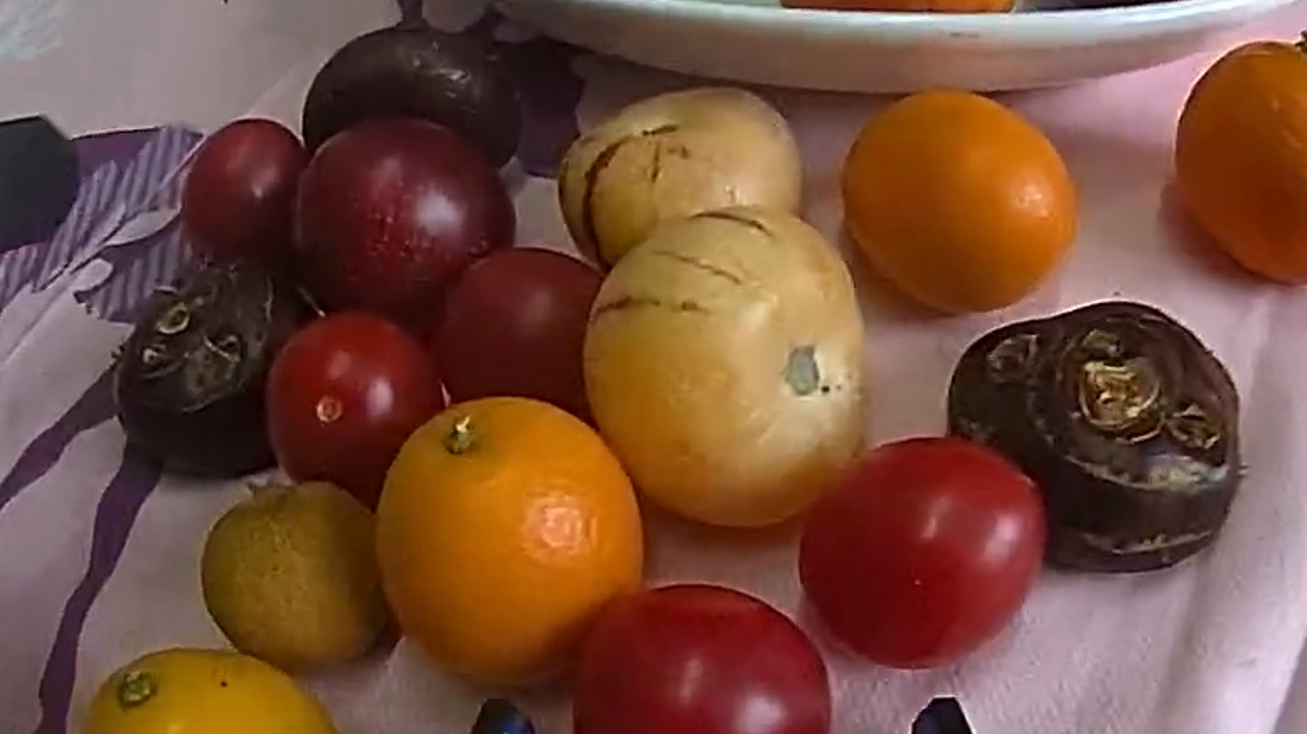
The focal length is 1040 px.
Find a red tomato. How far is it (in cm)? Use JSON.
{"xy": [696, 697], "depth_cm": 11.2}
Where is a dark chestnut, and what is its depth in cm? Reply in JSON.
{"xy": [1107, 401], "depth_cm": 13.4}
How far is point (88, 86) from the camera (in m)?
0.26
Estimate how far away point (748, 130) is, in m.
0.16
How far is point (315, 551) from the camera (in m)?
0.13
